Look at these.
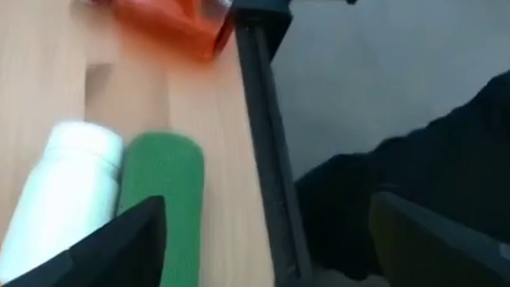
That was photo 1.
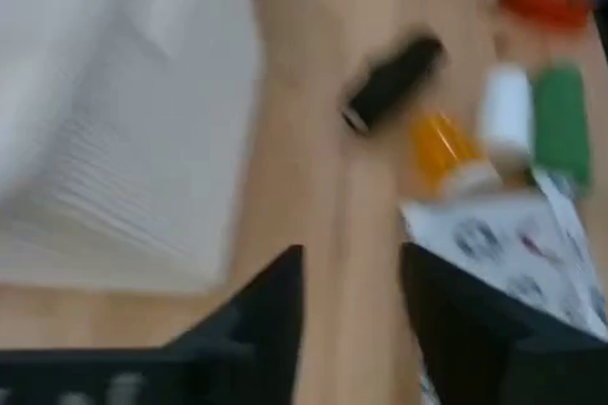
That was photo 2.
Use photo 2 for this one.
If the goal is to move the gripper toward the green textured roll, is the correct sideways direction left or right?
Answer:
Right
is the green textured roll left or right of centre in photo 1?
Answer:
Left
